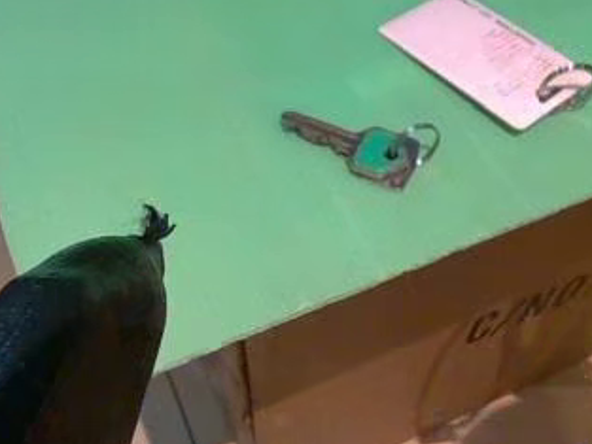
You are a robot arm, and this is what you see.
The range from the camera to the spot at 543,55 is 31.4 cm.
The spot at 48,297 sits 7.7 cm from the camera.
When the spot at 27,106 and the spot at 490,403 are compared by camera distance, the farther is the spot at 490,403.
The spot at 50,342 appears at a camera distance of 7.1 cm.
Along the camera's viewing axis, the spot at 496,239 is 26.9 cm out.
The spot at 57,380 appears at a camera distance of 7.0 cm.
From the spot at 27,106 to the spot at 490,403 it is 64.2 cm.
